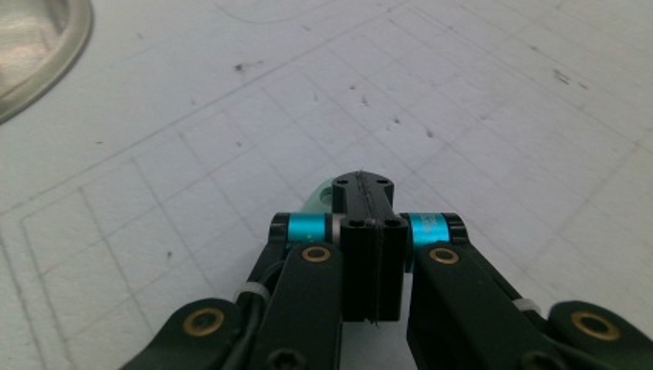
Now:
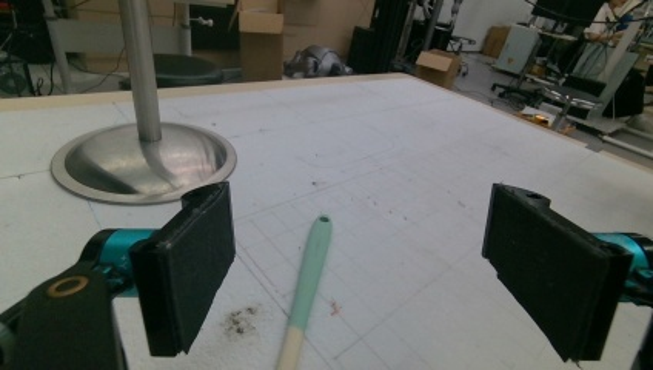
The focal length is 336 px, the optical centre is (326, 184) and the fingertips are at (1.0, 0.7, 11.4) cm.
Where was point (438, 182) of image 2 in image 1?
[510, 29]
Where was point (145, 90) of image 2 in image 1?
out of view
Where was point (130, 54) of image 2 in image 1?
out of view
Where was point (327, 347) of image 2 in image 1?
out of view
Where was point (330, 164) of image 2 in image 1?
[281, 13]
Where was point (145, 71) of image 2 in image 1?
out of view
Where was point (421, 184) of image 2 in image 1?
[472, 38]
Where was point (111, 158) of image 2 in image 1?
out of view
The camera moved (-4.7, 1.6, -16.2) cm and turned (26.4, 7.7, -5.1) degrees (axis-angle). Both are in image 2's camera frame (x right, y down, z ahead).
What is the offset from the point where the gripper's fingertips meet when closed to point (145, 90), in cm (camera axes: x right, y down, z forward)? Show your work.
Same point in image 1: out of view, so can't triangulate
Estimated depth ≈ 27.0 cm
Right of the camera ≈ -14.7 cm
Down from the camera ≈ -7.7 cm
Offset = (right, down, depth) - fingertips = (-14.7, -7.7, 27.0) - (1.0, 0.7, 11.4) = (-15.7, -8.4, 15.6) cm
Between the fingers? no
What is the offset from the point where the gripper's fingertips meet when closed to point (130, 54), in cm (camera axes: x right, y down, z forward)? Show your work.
Same point in image 1: out of view, so can't triangulate
Estimated depth ≈ 25.5 cm
Right of the camera ≈ -15.1 cm
Down from the camera ≈ -10.0 cm
Offset = (right, down, depth) - fingertips = (-15.1, -10.0, 25.5) - (1.0, 0.7, 11.4) = (-16.1, -10.7, 14.1) cm
Between the fingers? no
